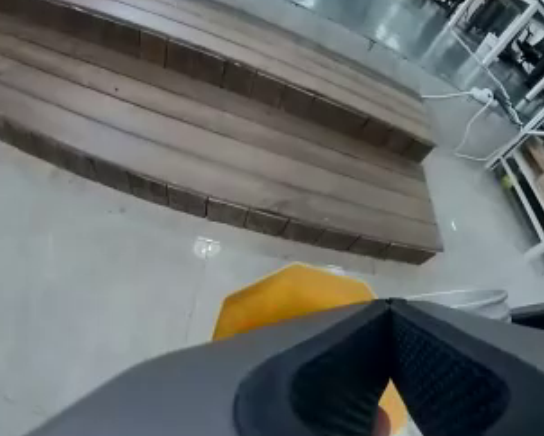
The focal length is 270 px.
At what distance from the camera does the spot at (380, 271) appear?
About 69.0 cm.
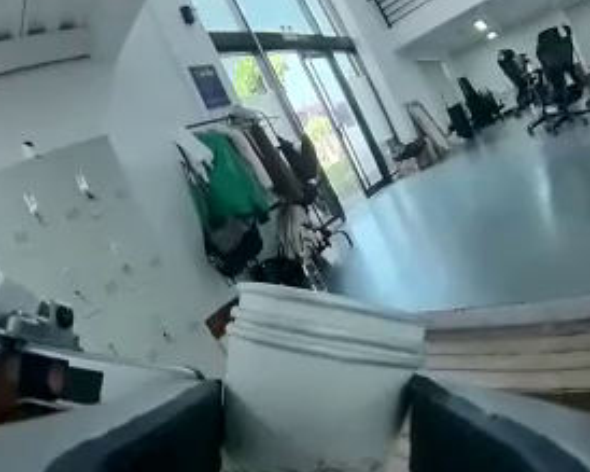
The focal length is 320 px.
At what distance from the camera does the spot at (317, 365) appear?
About 8.8 cm.
